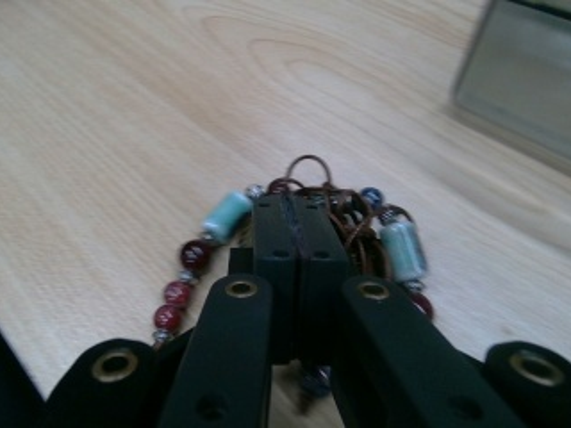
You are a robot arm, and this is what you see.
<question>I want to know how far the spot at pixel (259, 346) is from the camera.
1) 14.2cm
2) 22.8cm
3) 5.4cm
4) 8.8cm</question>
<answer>3</answer>
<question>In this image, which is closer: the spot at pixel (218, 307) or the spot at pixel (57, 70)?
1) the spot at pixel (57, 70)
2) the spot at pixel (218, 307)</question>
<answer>2</answer>
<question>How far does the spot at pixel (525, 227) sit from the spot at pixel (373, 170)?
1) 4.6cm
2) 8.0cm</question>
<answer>1</answer>
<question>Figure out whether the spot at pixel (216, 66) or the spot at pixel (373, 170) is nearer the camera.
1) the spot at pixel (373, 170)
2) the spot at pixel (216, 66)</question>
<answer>1</answer>
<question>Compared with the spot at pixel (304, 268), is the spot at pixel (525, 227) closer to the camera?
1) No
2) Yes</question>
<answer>1</answer>
